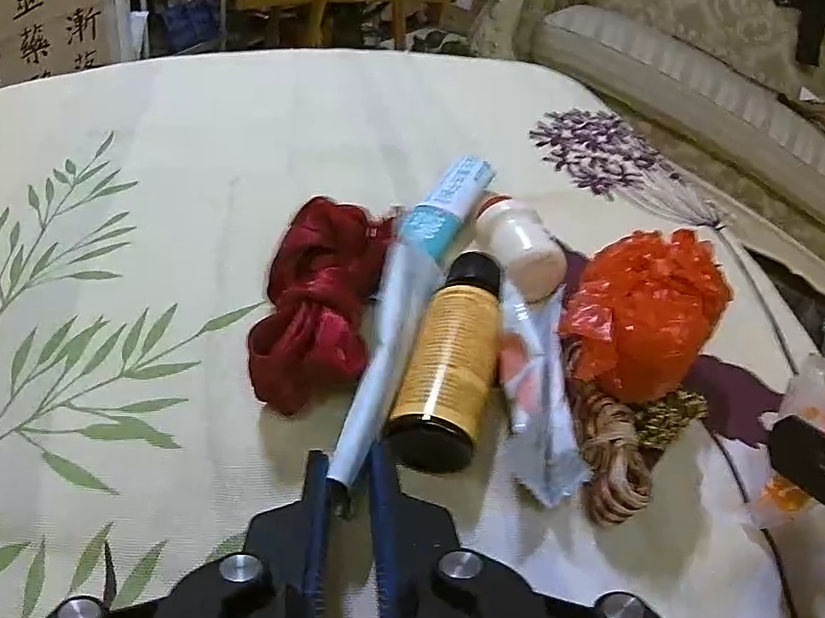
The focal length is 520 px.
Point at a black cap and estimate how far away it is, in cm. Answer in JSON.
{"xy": [475, 271], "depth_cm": 15.6}
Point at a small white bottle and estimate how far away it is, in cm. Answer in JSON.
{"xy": [520, 250], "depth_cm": 16.6}
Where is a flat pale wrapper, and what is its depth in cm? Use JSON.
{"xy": [537, 396], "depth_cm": 13.0}
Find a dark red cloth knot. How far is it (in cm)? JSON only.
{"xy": [311, 310], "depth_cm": 14.0}
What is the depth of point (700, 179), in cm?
123.1
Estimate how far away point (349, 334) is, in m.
0.14
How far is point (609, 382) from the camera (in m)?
0.12
